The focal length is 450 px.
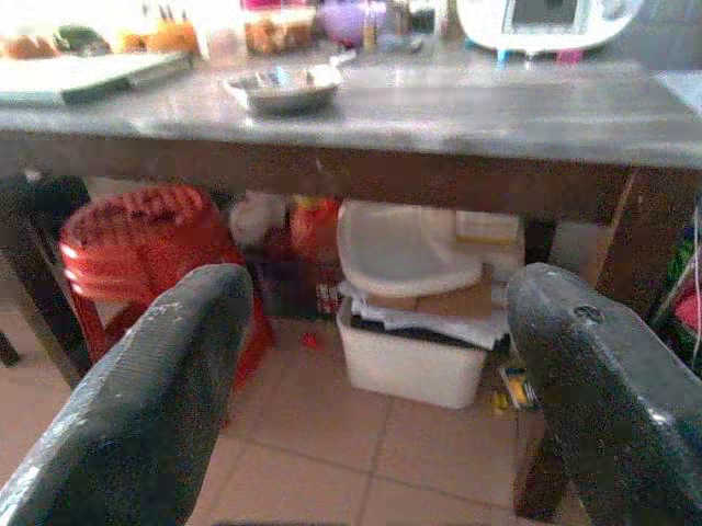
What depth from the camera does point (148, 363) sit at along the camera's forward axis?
0.063 metres

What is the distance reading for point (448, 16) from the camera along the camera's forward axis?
0.918 metres

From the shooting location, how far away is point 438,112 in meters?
0.480

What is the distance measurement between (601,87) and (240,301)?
0.605m

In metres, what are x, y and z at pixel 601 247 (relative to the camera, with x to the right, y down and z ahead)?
(0.264, -0.017, 0.473)

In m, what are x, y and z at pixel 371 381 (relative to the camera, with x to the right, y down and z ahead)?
(0.038, 0.272, 1.019)

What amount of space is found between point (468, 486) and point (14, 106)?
3.200ft

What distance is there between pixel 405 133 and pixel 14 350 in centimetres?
127.7

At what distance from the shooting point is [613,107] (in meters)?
0.470

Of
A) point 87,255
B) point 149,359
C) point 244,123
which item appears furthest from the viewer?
point 87,255

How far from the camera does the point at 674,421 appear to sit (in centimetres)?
5.7

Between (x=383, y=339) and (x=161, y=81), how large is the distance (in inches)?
23.82

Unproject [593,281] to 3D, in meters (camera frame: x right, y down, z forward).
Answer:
(0.265, 0.020, 0.490)

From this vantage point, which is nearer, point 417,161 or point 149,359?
point 149,359

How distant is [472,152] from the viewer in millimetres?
421

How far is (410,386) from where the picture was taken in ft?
3.215

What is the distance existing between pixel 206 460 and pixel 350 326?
33.75 inches

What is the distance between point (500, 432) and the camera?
940 millimetres

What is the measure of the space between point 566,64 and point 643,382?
0.735 meters

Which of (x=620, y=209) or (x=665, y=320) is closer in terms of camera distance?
(x=620, y=209)

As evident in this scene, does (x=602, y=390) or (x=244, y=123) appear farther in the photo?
(x=244, y=123)

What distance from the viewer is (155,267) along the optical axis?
0.789 meters

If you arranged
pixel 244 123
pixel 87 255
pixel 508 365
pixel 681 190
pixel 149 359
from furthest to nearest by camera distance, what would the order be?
pixel 508 365, pixel 87 255, pixel 244 123, pixel 681 190, pixel 149 359
